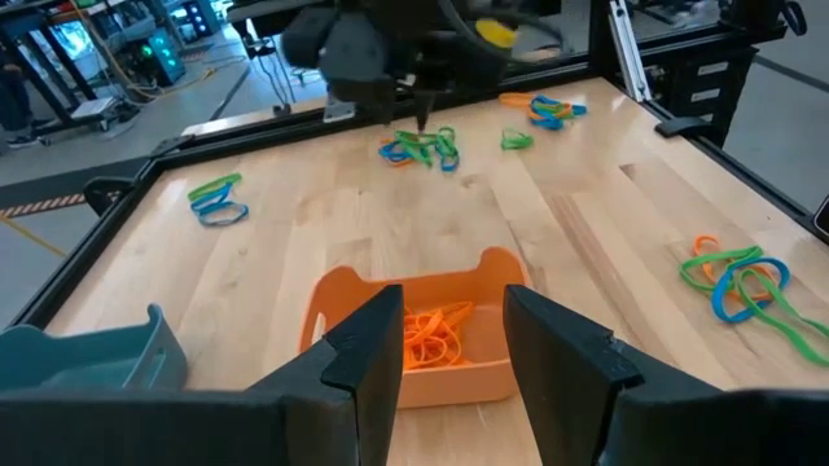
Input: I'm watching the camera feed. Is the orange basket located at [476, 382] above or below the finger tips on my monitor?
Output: below
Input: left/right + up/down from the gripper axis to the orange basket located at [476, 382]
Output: 2.5 cm to the right, 11.4 cm down
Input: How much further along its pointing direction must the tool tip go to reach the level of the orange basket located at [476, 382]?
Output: approximately 11.2 cm
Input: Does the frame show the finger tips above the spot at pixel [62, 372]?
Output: yes
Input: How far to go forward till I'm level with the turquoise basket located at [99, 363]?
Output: approximately 20.6 cm
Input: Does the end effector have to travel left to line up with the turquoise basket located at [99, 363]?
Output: yes
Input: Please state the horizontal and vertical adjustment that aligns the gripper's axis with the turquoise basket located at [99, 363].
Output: 28.9 cm to the left, 17.2 cm down
